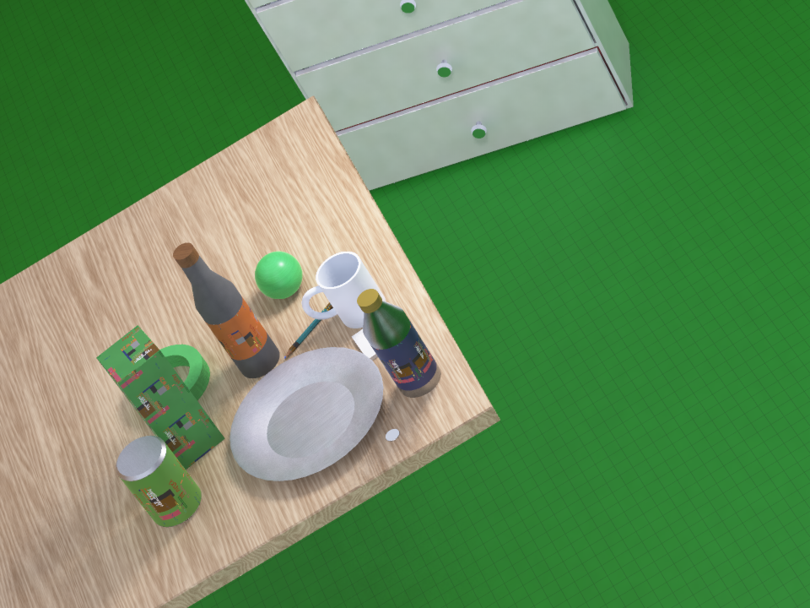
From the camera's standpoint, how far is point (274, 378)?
3.613 metres

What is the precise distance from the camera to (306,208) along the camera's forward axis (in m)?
3.850

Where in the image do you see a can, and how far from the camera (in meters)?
[159, 480], 3.463 meters

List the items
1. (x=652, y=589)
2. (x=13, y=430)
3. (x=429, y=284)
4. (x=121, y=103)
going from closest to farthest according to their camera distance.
(x=13, y=430) < (x=652, y=589) < (x=429, y=284) < (x=121, y=103)

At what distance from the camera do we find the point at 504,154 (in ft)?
16.071

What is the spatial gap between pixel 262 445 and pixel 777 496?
37.11 inches

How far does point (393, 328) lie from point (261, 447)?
0.887ft

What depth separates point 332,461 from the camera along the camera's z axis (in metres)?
3.456

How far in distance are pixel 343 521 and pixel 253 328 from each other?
0.908m

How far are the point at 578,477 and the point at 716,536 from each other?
29.3cm

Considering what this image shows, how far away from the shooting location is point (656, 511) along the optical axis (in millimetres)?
4176

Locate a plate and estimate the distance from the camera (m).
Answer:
[306,414], 3.556 m

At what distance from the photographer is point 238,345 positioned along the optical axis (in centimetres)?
360.6

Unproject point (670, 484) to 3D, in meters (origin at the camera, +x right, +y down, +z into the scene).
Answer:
(0.417, 0.283, 4.201)

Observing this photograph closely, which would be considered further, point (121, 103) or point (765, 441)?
point (121, 103)

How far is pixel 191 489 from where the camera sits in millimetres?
3513

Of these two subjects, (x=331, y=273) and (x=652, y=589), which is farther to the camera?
(x=652, y=589)

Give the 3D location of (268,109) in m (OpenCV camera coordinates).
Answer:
(-0.270, -0.385, 5.288)

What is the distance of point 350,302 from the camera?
3596 millimetres
